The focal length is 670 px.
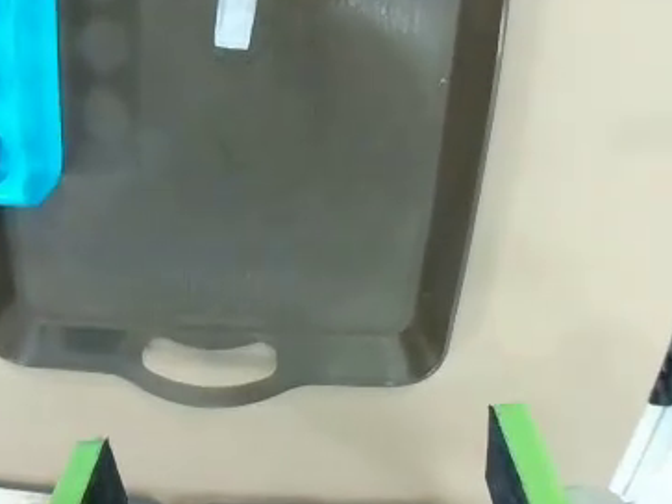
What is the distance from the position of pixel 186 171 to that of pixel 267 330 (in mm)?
114

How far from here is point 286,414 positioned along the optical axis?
1.484 feet

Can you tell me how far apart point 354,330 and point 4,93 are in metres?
0.25

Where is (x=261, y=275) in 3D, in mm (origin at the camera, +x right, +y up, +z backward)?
(-44, -14, -397)

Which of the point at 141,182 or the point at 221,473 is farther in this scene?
the point at 221,473

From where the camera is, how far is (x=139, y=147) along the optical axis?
0.35 meters

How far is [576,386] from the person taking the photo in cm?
46.5

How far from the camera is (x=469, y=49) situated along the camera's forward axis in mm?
339

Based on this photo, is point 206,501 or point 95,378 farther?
point 206,501

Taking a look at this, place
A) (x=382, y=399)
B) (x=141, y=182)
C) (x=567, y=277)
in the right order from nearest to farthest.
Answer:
1. (x=141, y=182)
2. (x=567, y=277)
3. (x=382, y=399)

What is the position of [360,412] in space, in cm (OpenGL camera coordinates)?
(1.8, -11.0, -45.7)

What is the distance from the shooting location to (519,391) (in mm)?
462

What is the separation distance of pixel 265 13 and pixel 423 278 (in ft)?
0.59

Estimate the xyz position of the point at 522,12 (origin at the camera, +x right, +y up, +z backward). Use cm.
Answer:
(10.5, 12.9, -34.4)

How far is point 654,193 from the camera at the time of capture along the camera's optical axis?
40.0cm

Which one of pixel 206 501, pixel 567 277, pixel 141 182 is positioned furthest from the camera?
pixel 206 501

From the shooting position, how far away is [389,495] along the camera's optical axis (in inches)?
19.63

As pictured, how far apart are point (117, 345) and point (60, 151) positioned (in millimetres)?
130

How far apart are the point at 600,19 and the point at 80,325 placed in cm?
36.5

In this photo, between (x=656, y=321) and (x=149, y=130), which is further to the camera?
(x=656, y=321)

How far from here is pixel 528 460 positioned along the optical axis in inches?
4.52

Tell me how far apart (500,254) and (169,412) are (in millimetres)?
244

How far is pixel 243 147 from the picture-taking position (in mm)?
360
